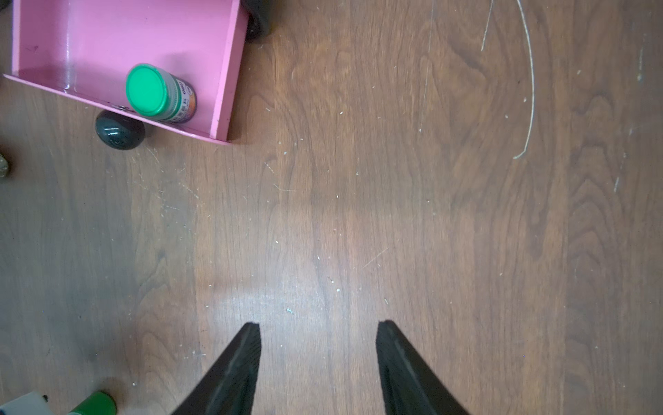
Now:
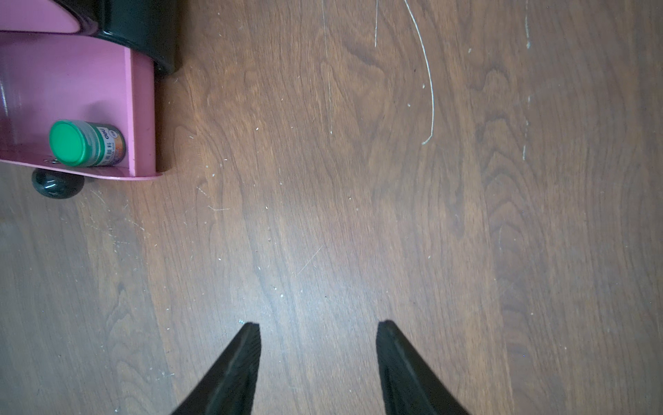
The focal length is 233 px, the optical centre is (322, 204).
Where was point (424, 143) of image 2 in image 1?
[515, 158]
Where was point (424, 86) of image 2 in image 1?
[525, 100]
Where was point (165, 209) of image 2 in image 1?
[225, 180]
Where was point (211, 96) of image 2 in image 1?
[297, 71]
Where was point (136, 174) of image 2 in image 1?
[216, 137]
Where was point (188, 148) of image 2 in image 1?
[262, 121]
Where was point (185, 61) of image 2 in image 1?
[275, 28]
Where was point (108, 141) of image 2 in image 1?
[184, 97]
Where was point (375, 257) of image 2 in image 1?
[445, 266]
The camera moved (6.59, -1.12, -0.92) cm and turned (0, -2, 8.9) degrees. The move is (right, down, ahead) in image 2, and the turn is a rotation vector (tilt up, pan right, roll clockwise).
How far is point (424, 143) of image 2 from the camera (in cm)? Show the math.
Same point in image 1: (515, 158)
Lens distortion: small
Corrected for the turn = (515, 158) rotated by (0, 2, -8.9) degrees = (519, 126)
Disparity in x = 519 − 424 = 95 px
Pixels from centre = 519 − 322 = 197 px
Depth = (focal length × move right − pixels from centre × move ahead) ÷ disparity = (233 × 6.59 − 197 × (-0.92)) ÷ 95 = (1535.47 − (-181.24)) ÷ 95 = 1716.71 ÷ 95 = 18.1 cm
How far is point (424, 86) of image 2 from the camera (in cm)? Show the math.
Same point in image 1: (525, 100)
Lens distortion: small, but non-square pixels can throw off triangulation
Depth ≈ 17.3 cm
